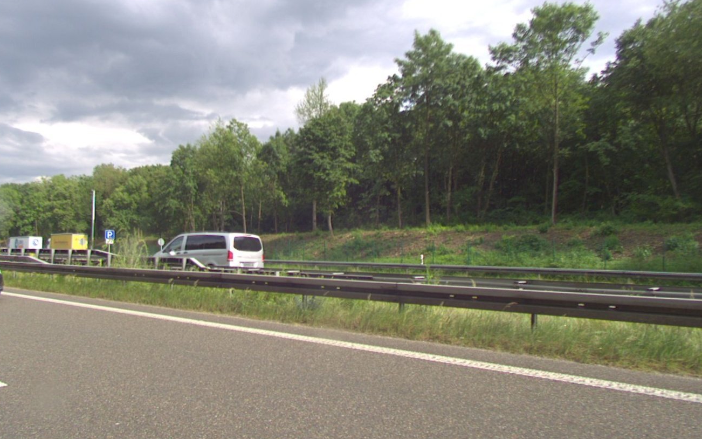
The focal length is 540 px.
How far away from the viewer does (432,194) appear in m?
53.0

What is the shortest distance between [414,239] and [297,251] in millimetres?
27357

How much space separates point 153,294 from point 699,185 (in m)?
43.3

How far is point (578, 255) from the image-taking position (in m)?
32.1

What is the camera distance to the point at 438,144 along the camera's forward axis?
63513 millimetres

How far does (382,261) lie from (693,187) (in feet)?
76.7

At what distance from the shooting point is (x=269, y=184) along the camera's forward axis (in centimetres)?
7482

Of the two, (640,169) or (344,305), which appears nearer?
(344,305)

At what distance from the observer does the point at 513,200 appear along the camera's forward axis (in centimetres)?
6220

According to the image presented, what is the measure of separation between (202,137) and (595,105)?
149 ft

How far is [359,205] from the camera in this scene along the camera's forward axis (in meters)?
66.0

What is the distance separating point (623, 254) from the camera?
3177 cm

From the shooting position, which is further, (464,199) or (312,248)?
(464,199)

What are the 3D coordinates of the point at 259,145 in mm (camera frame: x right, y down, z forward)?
(-10415, -8088, 60167)

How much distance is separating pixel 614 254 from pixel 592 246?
1.80 m

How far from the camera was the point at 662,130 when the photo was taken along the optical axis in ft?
151

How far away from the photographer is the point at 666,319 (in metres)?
6.50

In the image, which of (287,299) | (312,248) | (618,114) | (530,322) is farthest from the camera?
(618,114)

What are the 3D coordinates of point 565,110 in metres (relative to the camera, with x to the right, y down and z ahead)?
(17.33, -8.66, 47.25)

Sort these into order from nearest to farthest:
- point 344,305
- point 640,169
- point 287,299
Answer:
point 344,305
point 287,299
point 640,169

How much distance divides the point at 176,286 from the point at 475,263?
2665 centimetres

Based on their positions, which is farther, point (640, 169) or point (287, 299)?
point (640, 169)

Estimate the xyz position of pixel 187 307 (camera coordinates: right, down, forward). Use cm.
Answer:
(-331, 173, 1054)
